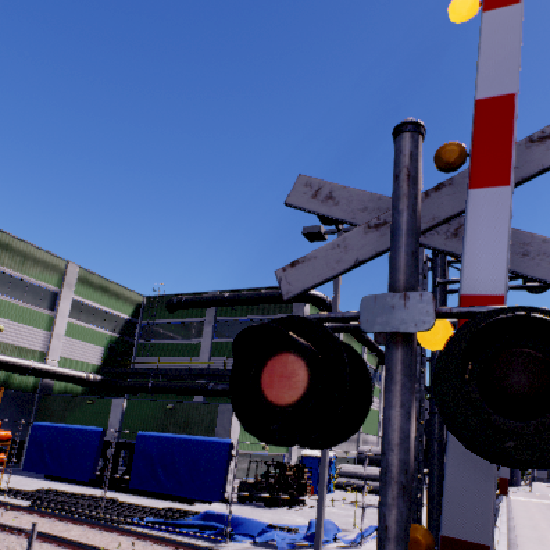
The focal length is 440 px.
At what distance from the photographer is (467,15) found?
316 centimetres

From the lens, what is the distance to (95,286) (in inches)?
1447

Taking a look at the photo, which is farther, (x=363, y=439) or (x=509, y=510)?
(x=363, y=439)

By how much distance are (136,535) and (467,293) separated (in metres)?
13.4

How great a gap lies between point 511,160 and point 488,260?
62cm

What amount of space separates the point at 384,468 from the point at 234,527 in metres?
14.6

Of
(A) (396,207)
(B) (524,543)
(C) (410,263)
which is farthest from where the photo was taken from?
(B) (524,543)

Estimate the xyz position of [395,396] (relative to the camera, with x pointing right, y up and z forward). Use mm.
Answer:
(662, -671, 2332)

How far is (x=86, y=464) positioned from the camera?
635 inches

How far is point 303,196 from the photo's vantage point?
3.42 metres

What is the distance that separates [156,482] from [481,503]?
48.6ft

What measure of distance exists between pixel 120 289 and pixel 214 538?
95.7 feet

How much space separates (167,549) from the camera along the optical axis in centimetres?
1130

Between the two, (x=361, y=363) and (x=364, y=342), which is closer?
(x=361, y=363)

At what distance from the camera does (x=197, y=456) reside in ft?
46.5

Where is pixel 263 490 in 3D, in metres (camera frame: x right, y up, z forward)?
(-0.60, -11.41, 22.07)

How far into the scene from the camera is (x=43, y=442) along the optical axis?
693 inches

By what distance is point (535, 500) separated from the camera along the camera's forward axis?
136 ft

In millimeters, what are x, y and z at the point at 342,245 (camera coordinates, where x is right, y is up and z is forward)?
(467, 186, 3067)

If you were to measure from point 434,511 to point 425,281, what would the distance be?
21.1 ft

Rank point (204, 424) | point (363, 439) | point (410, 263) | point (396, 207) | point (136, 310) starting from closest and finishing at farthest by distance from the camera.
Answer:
point (410, 263)
point (396, 207)
point (204, 424)
point (136, 310)
point (363, 439)

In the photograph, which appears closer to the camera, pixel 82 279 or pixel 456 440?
pixel 456 440

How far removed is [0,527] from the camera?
12.0 metres
